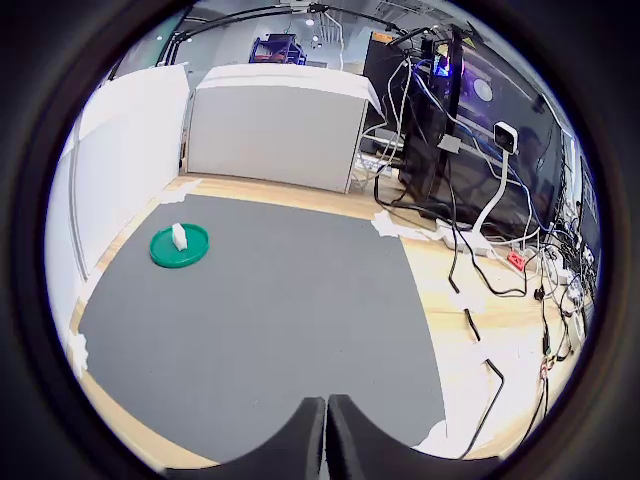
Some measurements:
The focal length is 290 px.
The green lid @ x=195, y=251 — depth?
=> 303 millimetres
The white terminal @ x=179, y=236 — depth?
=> 293 millimetres
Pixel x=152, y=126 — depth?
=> 319 millimetres
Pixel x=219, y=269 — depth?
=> 293 millimetres
